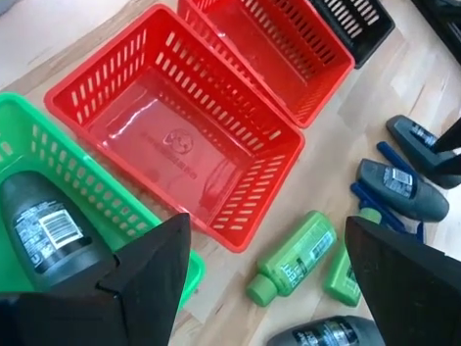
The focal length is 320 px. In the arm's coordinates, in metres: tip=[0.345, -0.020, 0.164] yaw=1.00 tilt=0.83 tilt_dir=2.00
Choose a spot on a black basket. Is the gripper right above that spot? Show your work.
Black basket: pixel (356, 17)
Spot straight below the gripper: (149, 255)
Error right in the image ≈ 0.212 m
Error up in the image ≈ 0.283 m
Image right, in the arm's axes = (cos(yaw), sin(yaw)) = (cos(1.00), sin(1.00)) = (0.540, 0.841)
Image up, in the arm's axes = (-sin(yaw), cos(yaw)) = (-0.841, 0.540)
Move = error right * image right + error up * image up = 0.212 * (0.540, 0.841) + 0.283 * (-0.841, 0.540) = (-0.124, 0.331) m
Goal = tip + move = (0.345, -0.020) + (-0.124, 0.331) = (0.221, 0.311) m
Distance to move = sqrt((-0.124)^2 + 0.331^2) = 0.353 m
Lined up (within 0.02 m)? 0.353 >= 0.02, so no
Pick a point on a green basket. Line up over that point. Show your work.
Green basket: pixel (4, 140)
Spot straight below the gripper: (149, 255)
Error right in the image ≈ -0.098 m
Error up in the image ≈ 0.060 m
Image right, in the arm's axes = (cos(yaw), sin(yaw)) = (cos(1.00), sin(1.00)) = (0.540, 0.841)
Image up, in the arm's axes = (-sin(yaw), cos(yaw)) = (-0.841, 0.540)
Move = error right * image right + error up * image up = -0.098 * (0.540, 0.841) + 0.060 * (-0.841, 0.540) = (-0.103, -0.050) m
Goal = tip + move = (0.345, -0.020) + (-0.103, -0.050) = (0.242, -0.070) m
Distance to move = sqrt((-0.103)^2 + (-0.050)^2) = 0.114 m
Already lined up (within 0.02 m)? 0.114 >= 0.02, so no
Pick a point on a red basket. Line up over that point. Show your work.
Red basket: pixel (156, 105)
Spot straight below the gripper: (149, 255)
Error right in the image ≈ -0.006 m (measured parallel to the ground, though from here the point appears right of the landing spot)
Error up in the image ≈ 0.121 m
Image right, in the arm's axes = (cos(yaw), sin(yaw)) = (cos(1.00), sin(1.00)) = (0.540, 0.841)
Image up, in the arm's axes = (-sin(yaw), cos(yaw)) = (-0.841, 0.540)
Move = error right * image right + error up * image up = -0.006 * (0.540, 0.841) + 0.121 * (-0.841, 0.540) = (-0.105, 0.060) m
Goal = tip + move = (0.345, -0.020) + (-0.105, 0.060) = (0.240, 0.040) m
Distance to move = sqrt((-0.105)^2 + 0.060^2) = 0.121 m
Already lined up (within 0.02 m)? 0.121 >= 0.02, so no
